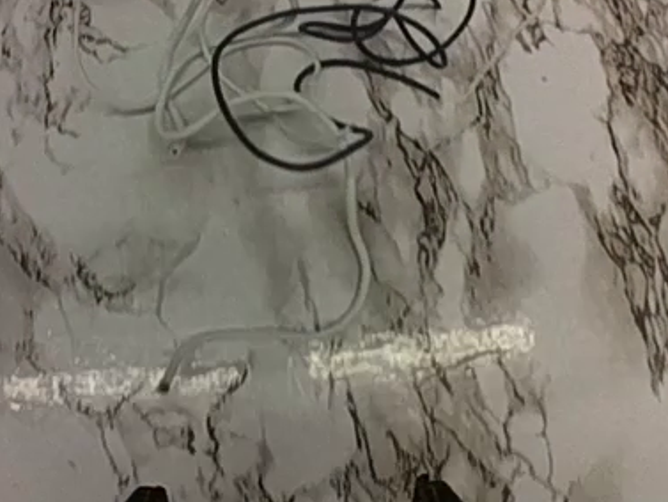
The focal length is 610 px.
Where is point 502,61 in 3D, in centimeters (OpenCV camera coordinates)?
(5.7, -6.2, 19.2)

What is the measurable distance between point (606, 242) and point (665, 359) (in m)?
0.045

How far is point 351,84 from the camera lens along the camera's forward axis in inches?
7.31

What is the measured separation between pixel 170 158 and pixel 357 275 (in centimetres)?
6.5

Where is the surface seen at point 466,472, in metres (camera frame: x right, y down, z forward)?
(0.040, 0.066, 0.173)

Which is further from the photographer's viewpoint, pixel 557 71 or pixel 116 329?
pixel 557 71

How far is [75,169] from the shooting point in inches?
6.85

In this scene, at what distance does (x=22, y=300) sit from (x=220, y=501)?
0.084 metres

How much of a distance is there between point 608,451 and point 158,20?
202 millimetres

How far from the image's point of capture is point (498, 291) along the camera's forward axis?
0.594 ft

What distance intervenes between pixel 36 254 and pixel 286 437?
9.2 centimetres

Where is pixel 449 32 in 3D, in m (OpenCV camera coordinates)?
(0.039, -0.071, 0.191)

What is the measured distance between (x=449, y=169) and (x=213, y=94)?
0.076m

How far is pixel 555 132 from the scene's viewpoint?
0.190 meters

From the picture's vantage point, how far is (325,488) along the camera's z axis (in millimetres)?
169

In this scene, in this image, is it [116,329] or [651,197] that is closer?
[116,329]

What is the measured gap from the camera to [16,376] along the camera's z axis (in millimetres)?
164

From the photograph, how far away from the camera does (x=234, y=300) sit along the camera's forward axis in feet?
0.569

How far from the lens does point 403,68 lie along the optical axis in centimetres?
18.8

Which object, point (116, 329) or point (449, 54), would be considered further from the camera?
point (449, 54)

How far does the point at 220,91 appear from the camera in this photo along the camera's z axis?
0.595 feet
